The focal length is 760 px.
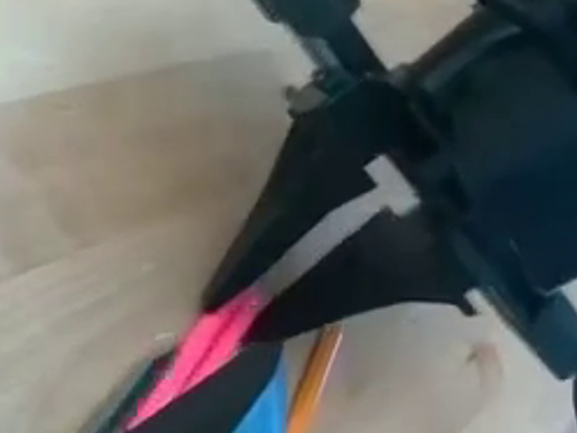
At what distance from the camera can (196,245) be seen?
0.859 feet

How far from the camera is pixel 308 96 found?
23.7 cm

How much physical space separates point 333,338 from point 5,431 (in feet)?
0.418

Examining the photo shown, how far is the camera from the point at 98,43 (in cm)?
25.1

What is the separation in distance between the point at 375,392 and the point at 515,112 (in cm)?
14.7

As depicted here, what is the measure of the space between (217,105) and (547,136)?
129 mm

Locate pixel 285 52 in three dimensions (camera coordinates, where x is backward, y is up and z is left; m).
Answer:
(-0.306, 0.065, 0.001)

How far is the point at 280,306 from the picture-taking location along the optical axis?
25.9 centimetres

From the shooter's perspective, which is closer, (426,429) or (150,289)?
(150,289)

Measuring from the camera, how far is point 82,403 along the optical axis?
225 mm

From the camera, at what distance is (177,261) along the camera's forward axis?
256mm

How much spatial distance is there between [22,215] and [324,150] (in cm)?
8.9

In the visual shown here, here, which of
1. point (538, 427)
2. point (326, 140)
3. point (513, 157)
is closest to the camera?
point (513, 157)

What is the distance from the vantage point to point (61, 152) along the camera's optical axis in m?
0.235

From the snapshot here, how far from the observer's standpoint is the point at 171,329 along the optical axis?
249mm

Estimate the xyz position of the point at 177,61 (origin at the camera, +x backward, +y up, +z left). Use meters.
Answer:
(-0.271, 0.054, 0.038)

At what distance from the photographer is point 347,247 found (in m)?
0.253

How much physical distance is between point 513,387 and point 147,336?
21.1 centimetres

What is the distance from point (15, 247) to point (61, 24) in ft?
0.237

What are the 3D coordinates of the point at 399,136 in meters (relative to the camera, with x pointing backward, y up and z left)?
(-0.231, 0.025, -0.034)

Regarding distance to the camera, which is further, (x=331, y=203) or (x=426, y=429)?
(x=426, y=429)

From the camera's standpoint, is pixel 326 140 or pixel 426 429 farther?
pixel 426 429

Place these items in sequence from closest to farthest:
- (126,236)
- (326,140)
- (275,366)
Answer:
(275,366) < (326,140) < (126,236)
